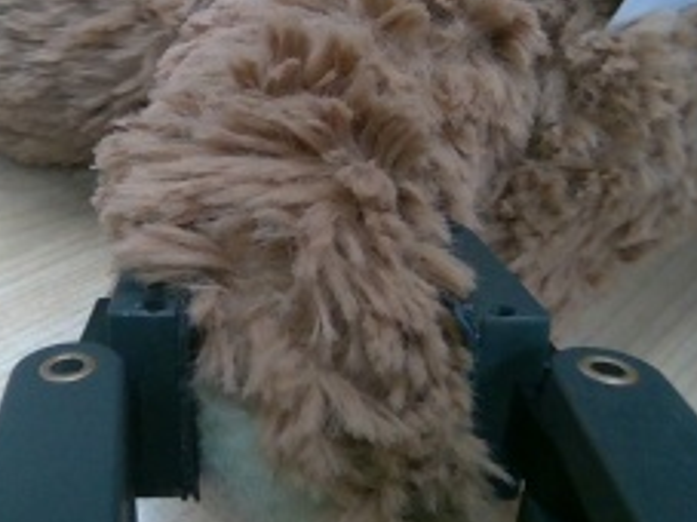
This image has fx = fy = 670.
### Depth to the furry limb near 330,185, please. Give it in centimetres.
9.1 cm

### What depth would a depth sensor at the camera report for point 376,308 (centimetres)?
8.2 cm

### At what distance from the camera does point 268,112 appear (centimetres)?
9.4 cm

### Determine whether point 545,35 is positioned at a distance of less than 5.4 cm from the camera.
Nope

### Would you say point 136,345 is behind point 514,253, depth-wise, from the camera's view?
Nope

